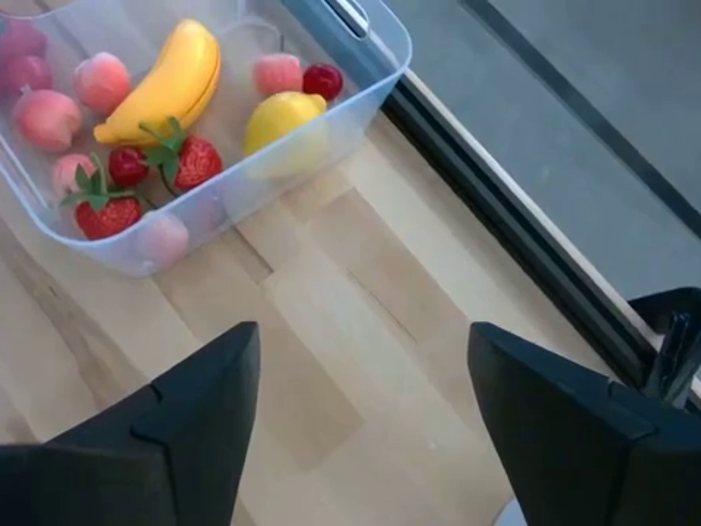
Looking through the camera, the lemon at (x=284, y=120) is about 26 centimetres away.
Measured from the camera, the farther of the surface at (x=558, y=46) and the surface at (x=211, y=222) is the surface at (x=558, y=46).
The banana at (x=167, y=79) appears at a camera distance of 26 centimetres.
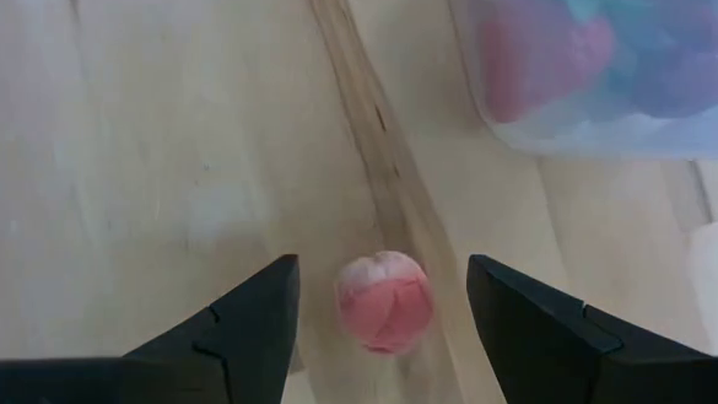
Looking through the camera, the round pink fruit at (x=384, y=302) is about 10 centimetres away.
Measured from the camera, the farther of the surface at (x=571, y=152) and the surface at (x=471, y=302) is the surface at (x=571, y=152).
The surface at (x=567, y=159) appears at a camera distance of 13 centimetres.
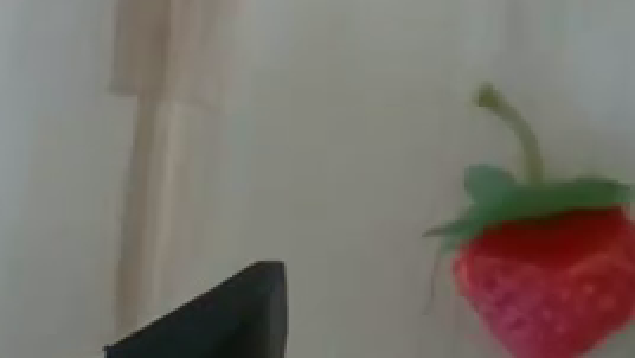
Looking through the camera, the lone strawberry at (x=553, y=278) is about 12 centimetres away.
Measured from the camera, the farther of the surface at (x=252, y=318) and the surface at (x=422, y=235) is the surface at (x=422, y=235).
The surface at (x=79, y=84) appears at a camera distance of 16 centimetres.
